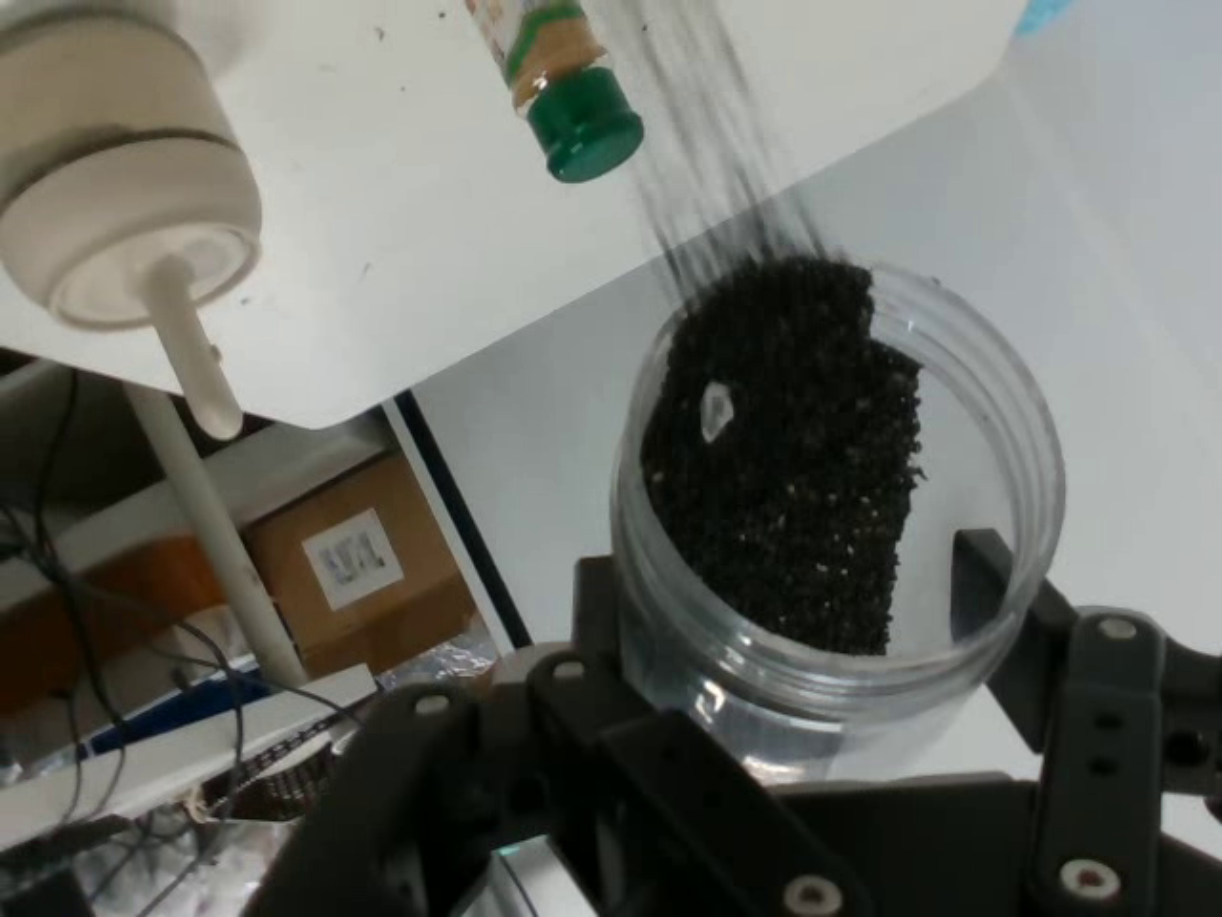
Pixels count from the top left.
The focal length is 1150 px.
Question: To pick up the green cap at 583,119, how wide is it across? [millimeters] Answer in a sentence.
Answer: I'd say 32 mm.

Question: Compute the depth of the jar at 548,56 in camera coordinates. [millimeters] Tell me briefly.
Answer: Close to 384 mm.

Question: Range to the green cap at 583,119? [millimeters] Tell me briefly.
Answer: Approximately 380 mm.

